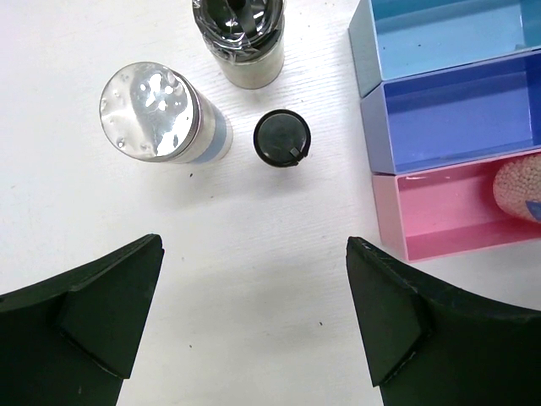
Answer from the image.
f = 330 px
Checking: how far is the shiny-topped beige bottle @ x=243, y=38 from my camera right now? 0.224 m
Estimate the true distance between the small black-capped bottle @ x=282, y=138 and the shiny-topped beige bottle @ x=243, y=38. 0.072 m
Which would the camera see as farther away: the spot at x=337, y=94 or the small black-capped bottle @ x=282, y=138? the spot at x=337, y=94
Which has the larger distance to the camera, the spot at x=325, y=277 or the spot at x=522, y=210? the spot at x=325, y=277
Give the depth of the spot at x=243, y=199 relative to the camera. 0.348 m
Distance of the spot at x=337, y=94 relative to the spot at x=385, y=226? 0.138 m
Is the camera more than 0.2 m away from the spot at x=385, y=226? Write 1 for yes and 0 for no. 1
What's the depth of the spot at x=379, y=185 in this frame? 0.315 m
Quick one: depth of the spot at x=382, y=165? 0.294 m
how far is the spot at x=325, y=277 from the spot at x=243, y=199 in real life 0.120 m
